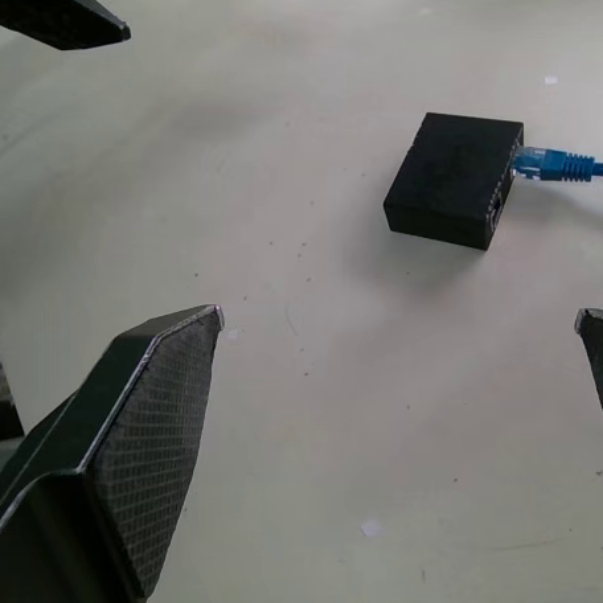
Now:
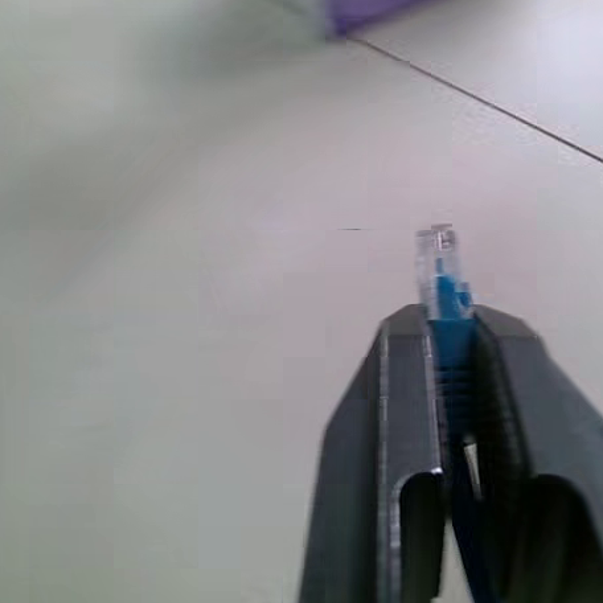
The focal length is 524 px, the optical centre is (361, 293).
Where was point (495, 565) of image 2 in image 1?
on the gripper
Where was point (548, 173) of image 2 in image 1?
out of view
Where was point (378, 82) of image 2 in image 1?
out of view
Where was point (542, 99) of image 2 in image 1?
out of view
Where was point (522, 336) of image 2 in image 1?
on the gripper
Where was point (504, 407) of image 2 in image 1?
on the gripper
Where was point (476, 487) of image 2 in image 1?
on the gripper
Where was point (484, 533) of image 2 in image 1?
on the gripper
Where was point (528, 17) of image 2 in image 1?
out of view
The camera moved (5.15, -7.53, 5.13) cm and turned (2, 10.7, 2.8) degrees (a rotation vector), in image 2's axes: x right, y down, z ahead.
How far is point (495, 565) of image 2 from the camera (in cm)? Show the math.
In image 1: it moves with the camera, so can't triangulate
Estimated depth ≈ 6.7 cm
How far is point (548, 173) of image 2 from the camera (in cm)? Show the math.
In image 1: out of view, so can't triangulate
Estimated depth ≈ 21.8 cm
